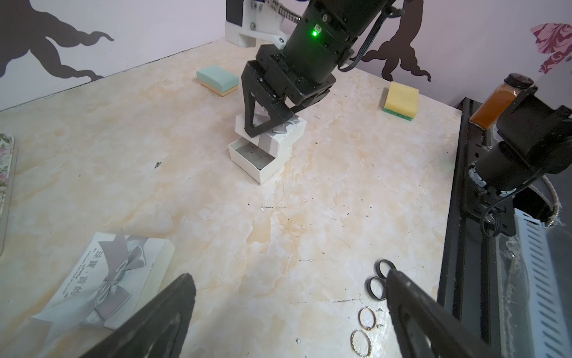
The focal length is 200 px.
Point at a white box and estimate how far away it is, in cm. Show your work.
Pixel: (257, 162)
Edge pixels: (230, 156), (282, 166)
Size in pixels = √((282 − 230)² + (166 − 156)²) = 53 px
Actual size ≈ 8.4 cm
Depth = focal length × actual size ÷ size in pixels = 200 × 8.4 ÷ 53 = 31.7 cm
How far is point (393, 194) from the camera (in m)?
0.326
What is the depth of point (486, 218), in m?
0.300
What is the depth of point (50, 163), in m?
0.293
